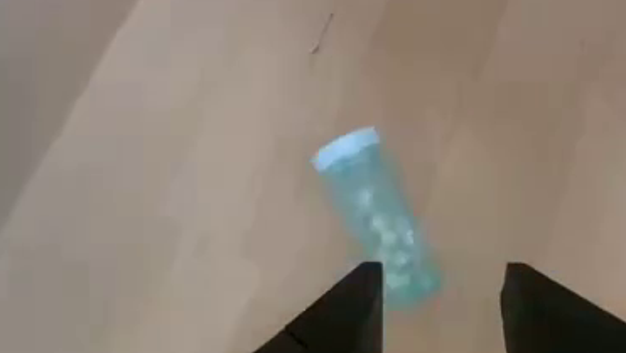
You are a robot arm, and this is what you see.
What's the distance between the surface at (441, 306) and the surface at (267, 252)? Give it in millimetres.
approximately 68 millimetres
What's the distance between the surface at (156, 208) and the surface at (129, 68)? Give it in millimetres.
approximately 58 millimetres
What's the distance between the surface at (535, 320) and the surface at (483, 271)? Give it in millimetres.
approximately 132 millimetres
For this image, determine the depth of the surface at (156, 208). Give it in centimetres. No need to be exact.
approximately 21 centimetres
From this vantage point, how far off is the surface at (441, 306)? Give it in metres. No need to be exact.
approximately 0.20 metres
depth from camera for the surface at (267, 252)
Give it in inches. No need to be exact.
approximately 8 inches
